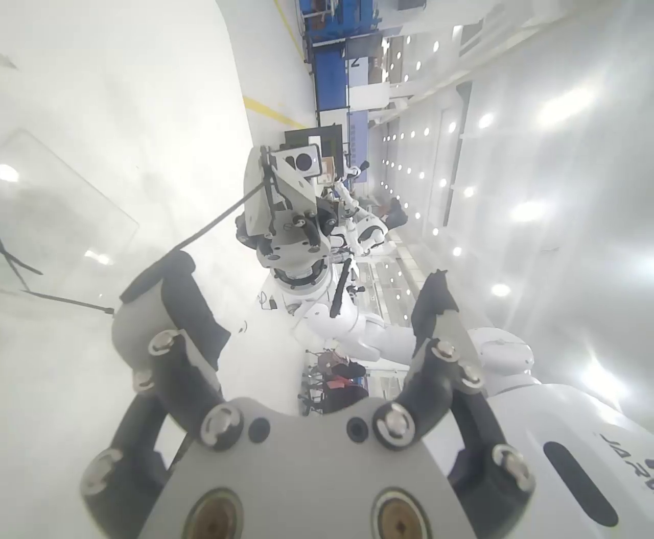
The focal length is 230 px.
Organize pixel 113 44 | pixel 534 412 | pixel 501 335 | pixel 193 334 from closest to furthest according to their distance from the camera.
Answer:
pixel 193 334, pixel 113 44, pixel 534 412, pixel 501 335

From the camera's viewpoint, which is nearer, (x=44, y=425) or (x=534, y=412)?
(x=44, y=425)

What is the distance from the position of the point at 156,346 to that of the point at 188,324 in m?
0.01

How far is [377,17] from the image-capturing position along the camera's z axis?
13.423ft

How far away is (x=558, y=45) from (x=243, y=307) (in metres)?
5.64

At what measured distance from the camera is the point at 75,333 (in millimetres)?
199

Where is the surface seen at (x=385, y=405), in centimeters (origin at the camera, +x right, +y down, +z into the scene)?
(1.9, 3.7, 6.2)

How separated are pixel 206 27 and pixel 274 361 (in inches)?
105.87

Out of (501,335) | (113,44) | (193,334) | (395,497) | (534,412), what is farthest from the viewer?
(501,335)

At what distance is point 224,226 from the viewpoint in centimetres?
44.7

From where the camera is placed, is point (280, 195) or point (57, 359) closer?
point (280, 195)

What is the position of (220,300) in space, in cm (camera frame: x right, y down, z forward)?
(-17.3, 6.1, 42.1)

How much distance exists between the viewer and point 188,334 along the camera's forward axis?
0.265 ft

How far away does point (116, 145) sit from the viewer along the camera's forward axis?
244 mm

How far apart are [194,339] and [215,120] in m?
0.49

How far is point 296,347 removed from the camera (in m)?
3.49

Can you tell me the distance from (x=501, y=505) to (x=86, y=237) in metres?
0.31

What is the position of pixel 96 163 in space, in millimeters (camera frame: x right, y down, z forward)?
(-214, -103, 223)

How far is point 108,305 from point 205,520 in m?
0.26

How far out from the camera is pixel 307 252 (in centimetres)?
21.3

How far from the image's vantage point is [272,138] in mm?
2872

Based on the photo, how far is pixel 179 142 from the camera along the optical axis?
0.34 meters

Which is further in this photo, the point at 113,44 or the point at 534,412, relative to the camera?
the point at 534,412
